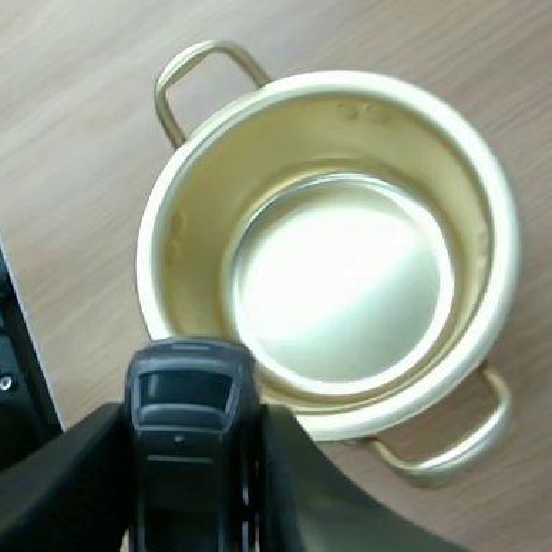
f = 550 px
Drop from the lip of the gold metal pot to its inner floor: 6.5 cm
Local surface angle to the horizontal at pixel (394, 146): 78 degrees
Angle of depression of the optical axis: 69 degrees
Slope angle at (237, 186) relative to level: 77 degrees
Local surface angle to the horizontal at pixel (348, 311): 3 degrees
